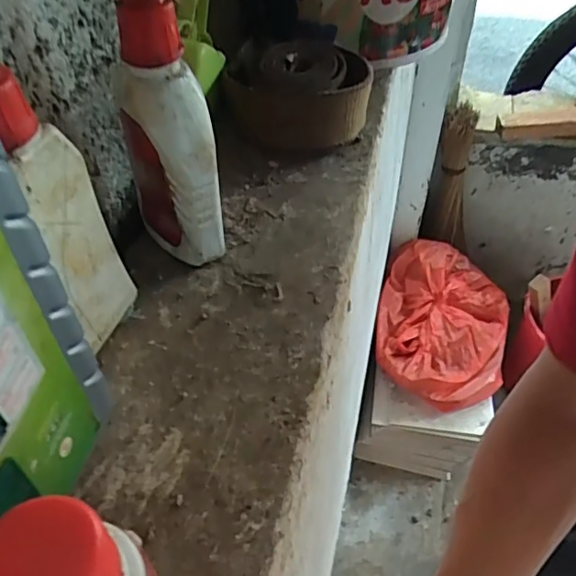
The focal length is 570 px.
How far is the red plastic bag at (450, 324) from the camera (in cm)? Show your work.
Opposite edges: (441, 242), (441, 411)
Actual span: about 33.9 cm
Apparent span = 411 - 242 = 169 px
Distance from the camera = focal length * actual span / apparent span = 570 * 33.9 / 169 = 114.3 cm
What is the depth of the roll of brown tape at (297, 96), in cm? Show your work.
Opposite edges: (223, 85), (372, 85)
Actual span: about 10.4 cm
Apparent span = 372 - 223 = 149 px
Distance from the camera = focal length * actual span / apparent span = 570 * 10.4 / 149 = 39.8 cm
